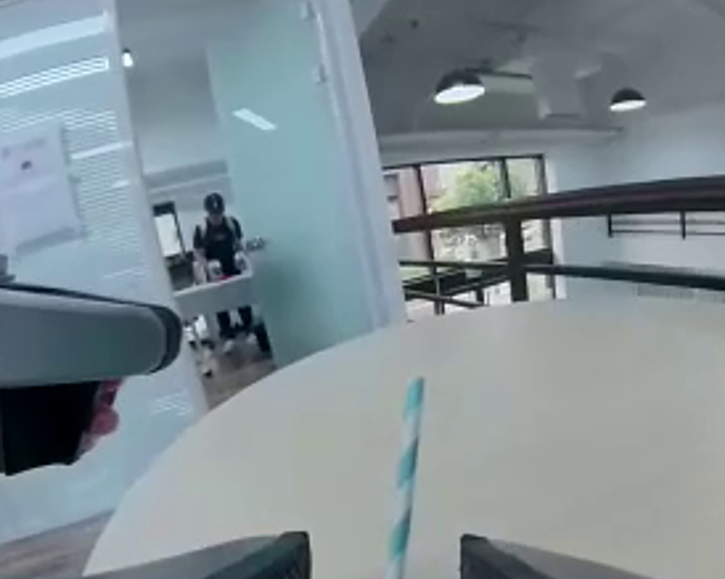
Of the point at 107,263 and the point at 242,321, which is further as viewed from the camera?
the point at 242,321

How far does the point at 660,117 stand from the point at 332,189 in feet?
21.283

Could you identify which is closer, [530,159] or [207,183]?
[207,183]

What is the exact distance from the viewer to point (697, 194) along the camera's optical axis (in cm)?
71.4

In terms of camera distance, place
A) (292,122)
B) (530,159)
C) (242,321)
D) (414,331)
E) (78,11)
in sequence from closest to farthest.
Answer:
(414,331)
(78,11)
(292,122)
(242,321)
(530,159)

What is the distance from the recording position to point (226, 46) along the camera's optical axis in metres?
2.079

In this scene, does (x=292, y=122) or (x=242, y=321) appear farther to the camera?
(x=242, y=321)

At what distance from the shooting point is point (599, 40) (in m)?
4.725

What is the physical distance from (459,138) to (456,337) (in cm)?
485.4

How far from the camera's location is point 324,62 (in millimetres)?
1756

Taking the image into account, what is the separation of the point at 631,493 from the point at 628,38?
676.9 centimetres

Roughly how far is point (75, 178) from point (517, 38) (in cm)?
516.2

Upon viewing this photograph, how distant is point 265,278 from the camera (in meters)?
2.526

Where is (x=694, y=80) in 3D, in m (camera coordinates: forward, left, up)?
(4.590, -4.852, 3.256)

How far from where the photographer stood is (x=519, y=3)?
3.988 metres

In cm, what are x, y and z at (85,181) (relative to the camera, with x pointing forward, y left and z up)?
(143.0, 110.9, 45.7)

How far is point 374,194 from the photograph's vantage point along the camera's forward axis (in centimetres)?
188.8

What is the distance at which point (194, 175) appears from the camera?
3.837 metres

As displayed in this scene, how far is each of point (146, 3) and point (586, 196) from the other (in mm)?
2115

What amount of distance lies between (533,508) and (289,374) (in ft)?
1.744

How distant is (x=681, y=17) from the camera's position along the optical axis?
397.3 centimetres

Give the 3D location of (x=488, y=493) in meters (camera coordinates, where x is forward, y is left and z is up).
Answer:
(0.303, -0.107, -0.173)

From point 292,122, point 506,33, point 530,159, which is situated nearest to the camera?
point 292,122
